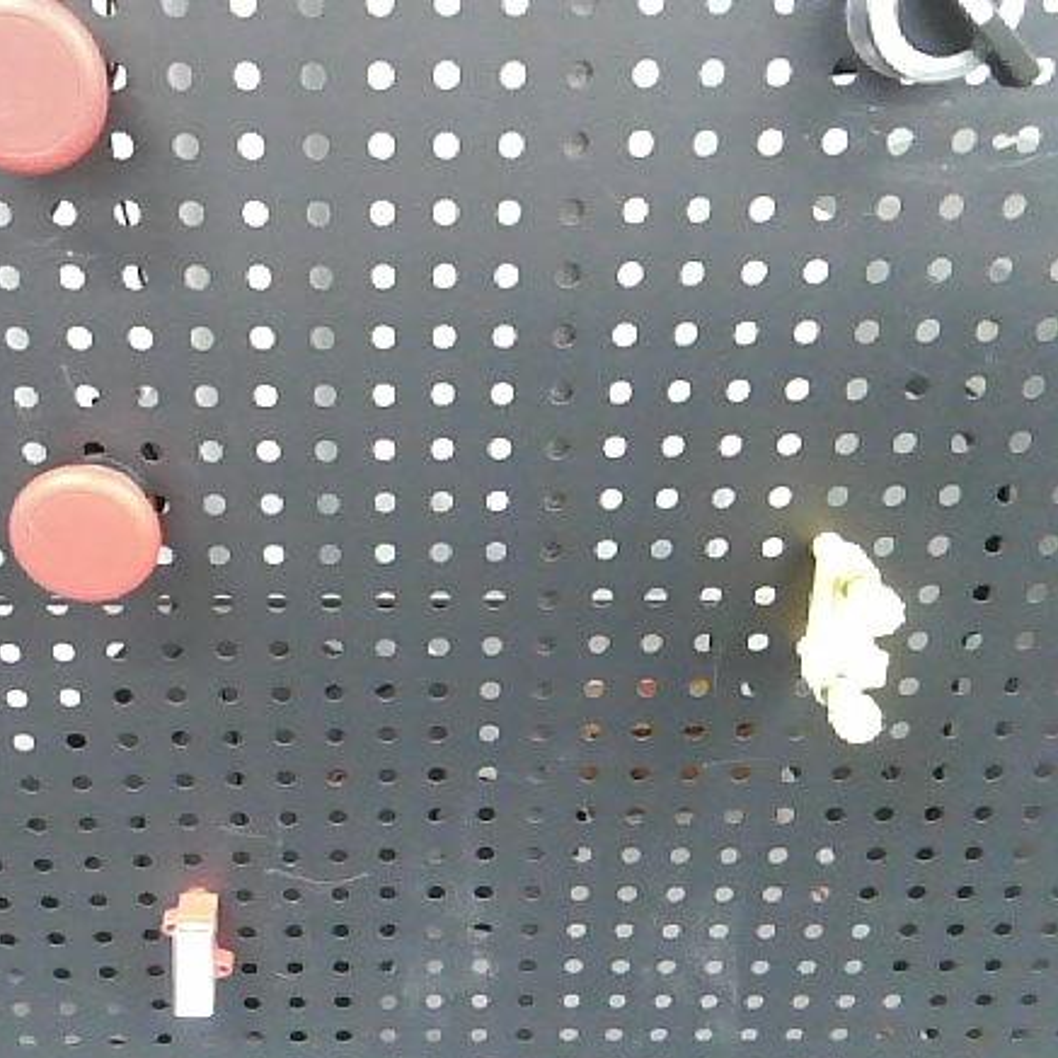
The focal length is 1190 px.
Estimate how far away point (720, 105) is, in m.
0.290
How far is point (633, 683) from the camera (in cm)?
36.0
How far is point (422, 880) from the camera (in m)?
0.394
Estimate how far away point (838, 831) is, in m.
0.387
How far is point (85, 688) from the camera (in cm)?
35.6
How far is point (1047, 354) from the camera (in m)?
0.318
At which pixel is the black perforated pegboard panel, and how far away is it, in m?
(209, 579), 0.342 m
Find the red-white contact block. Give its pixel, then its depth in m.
(199, 959), 0.383 m
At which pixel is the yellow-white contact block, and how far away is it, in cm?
(853, 608), 30.9 cm
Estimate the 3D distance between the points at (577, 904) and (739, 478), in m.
0.156
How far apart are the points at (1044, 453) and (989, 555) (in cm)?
3.3
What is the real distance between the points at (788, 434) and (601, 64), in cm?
11.0
